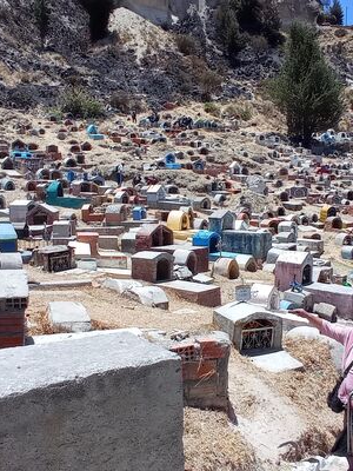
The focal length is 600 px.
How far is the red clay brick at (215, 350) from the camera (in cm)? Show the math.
Edge pixels: (199, 349), (230, 348)
Real size ≈ 26.7 cm
Size in the image = √((230 - 199)² + (349 - 348)²) = 31 px
Distance = focal length · real size / size in the image = 600 · 26.7 / 31 = 516.8 cm
